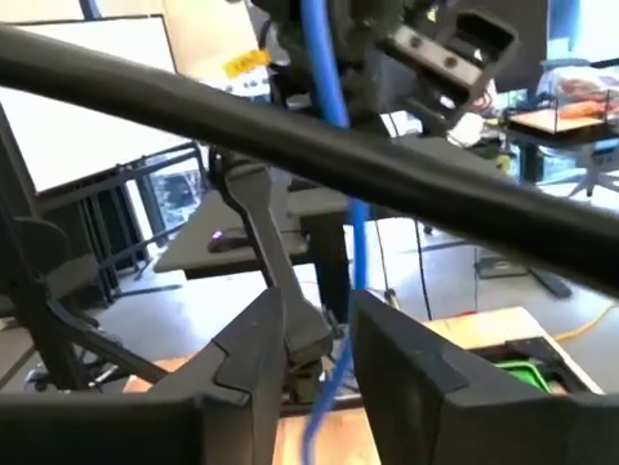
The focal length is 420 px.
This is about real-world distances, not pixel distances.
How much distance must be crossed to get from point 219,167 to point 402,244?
2.488m

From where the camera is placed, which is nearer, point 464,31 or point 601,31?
point 464,31

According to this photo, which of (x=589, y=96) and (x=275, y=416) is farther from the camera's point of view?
(x=589, y=96)

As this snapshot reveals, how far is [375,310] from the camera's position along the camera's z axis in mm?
91

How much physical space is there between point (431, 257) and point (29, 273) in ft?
8.049

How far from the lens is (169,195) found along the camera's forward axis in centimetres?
321.3

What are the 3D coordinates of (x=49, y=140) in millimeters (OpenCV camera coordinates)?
(-1531, -543, 2316)

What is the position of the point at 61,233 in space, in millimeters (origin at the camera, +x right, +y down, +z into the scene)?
(-931, 2, 1480)

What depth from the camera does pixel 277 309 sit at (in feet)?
0.294

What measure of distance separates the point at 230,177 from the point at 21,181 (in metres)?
2.235

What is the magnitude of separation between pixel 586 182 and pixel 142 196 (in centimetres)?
321.2

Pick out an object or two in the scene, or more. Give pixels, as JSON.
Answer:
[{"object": "cord", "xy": [360, 252]}]

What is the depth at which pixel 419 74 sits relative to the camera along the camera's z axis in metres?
0.212

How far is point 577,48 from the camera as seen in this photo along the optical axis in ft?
10.397

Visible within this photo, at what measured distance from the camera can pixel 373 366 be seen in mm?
86

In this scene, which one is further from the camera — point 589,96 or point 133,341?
point 133,341

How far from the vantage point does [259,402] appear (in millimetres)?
66

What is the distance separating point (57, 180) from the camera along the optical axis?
237.0 centimetres
